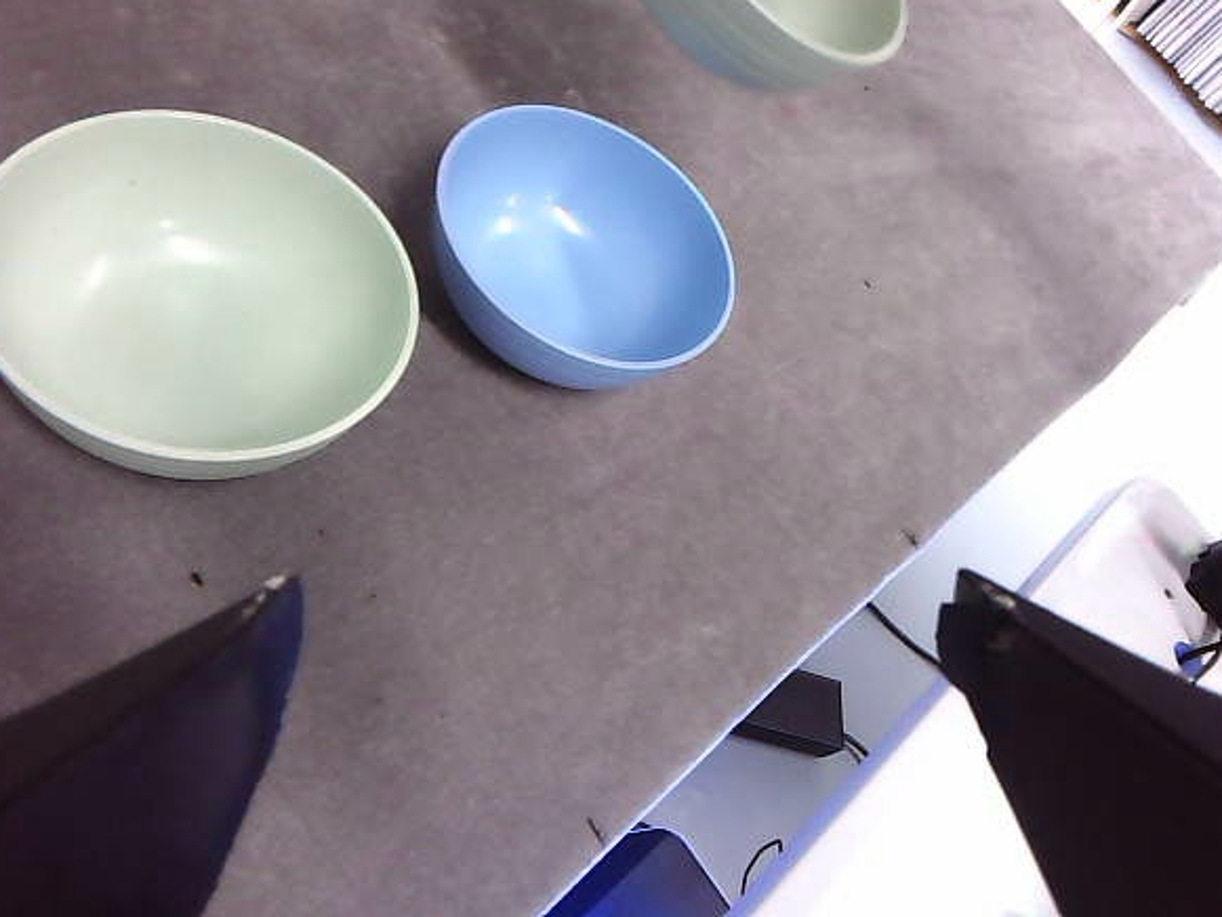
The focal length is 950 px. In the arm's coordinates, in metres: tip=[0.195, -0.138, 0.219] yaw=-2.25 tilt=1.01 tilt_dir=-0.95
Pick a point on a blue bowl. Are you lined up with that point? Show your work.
Blue bowl: pixel (583, 240)
Going straight down, the gripper lands at: (353, 865)
Offset right in the picture ≈ 0.063 m
Offset up in the picture ≈ 0.276 m
Picture right, in the arm's axes = (cos(yaw), sin(yaw)) = (cos(-2.25), sin(-2.25)) = (-0.628, -0.778)
Picture up, in the arm's axes = (-sin(yaw), cos(yaw)) = (0.778, -0.628)
Move = offset right × picture right + offset up × picture up = 0.063 × (-0.628, -0.778) + 0.276 × (0.778, -0.628) = (0.175, -0.222) m
Goal = tip + move = (0.195, -0.138) + (0.175, -0.222) = (0.370, -0.360) m
Distance to move = √(0.175² + (-0.222)²) = 0.283 m
Lined up (within 0.02 m)? 0.283 ≥ 0.02, so no
